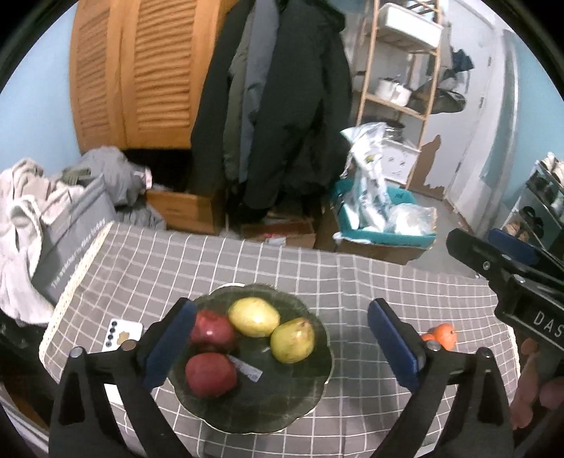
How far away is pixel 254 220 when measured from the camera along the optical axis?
912 mm

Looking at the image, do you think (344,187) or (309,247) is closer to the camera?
(344,187)

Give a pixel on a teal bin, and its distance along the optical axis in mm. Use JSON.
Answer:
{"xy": [384, 226], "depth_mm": 647}

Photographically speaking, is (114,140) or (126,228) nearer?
(126,228)

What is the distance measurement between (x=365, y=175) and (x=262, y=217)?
1.623 feet

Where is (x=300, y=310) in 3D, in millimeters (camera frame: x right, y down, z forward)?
(31, 116, 332)

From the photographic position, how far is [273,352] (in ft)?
0.916

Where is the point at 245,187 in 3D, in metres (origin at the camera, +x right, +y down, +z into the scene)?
(-0.103, -0.149, 0.621)

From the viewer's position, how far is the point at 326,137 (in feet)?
1.891

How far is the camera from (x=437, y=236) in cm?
122.1

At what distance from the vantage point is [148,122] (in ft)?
1.940

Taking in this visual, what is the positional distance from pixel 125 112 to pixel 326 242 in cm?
91.1

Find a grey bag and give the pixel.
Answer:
(71, 243)

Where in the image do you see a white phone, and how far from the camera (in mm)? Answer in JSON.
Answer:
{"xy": [122, 335], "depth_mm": 274}

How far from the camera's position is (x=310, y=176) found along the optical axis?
0.673 meters

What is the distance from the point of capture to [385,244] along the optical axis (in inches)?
23.98

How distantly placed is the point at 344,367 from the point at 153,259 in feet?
1.376

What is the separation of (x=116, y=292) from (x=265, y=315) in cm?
30.9

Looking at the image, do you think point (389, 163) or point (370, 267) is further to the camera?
point (389, 163)

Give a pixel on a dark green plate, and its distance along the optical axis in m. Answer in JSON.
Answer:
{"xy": [303, 405], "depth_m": 0.247}

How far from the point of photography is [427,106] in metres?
0.598
